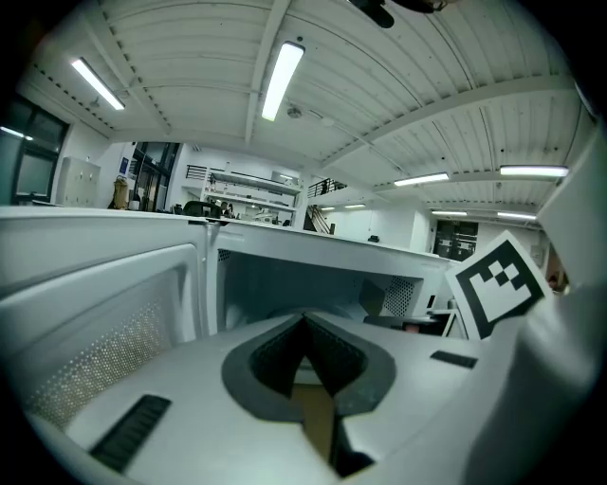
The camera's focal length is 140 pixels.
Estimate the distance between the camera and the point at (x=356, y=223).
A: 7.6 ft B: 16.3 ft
B

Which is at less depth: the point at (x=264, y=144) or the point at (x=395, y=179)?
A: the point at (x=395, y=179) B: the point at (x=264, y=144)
B

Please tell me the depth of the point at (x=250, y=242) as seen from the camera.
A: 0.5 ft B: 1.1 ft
A

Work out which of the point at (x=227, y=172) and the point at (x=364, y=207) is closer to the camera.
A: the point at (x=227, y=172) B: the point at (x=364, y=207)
A

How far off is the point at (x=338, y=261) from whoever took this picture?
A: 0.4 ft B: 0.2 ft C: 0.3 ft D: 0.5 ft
D

